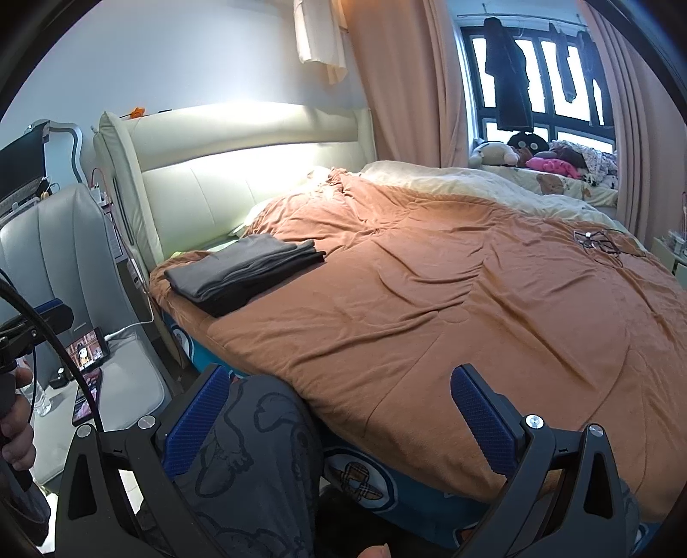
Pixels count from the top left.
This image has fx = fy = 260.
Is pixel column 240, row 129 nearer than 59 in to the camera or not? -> yes
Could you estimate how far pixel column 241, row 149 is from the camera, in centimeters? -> 108.9
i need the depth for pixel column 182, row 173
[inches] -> 33.9
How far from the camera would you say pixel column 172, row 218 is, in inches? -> 33.5
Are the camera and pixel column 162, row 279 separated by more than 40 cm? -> yes
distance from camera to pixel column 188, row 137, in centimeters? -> 85.8
